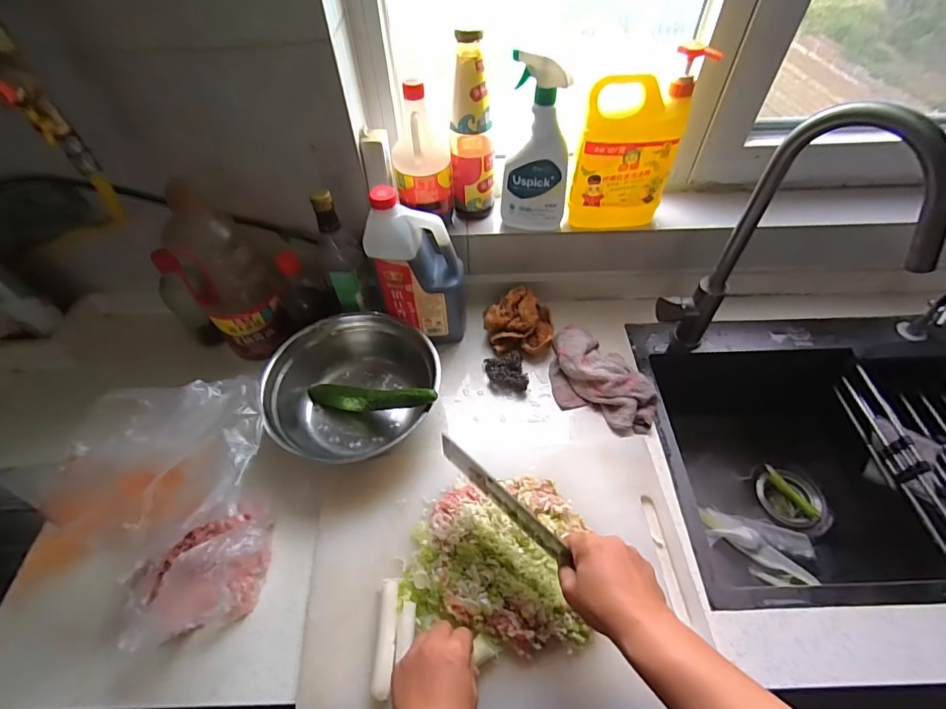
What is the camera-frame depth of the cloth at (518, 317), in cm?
75.1
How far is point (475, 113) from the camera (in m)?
0.641
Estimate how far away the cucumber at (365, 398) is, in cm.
64.6
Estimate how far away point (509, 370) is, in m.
0.699
